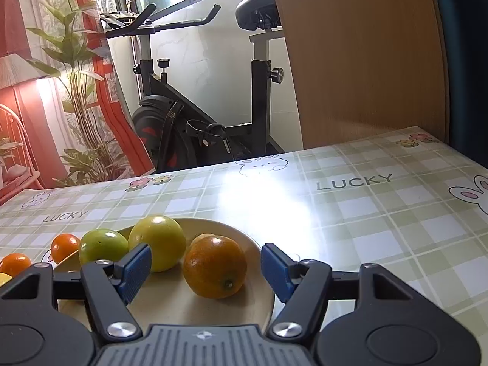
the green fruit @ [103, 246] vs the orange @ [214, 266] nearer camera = orange
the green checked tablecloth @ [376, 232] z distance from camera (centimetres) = 20.0
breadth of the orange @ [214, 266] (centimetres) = 4.2
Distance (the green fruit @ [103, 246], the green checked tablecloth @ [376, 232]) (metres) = 0.226
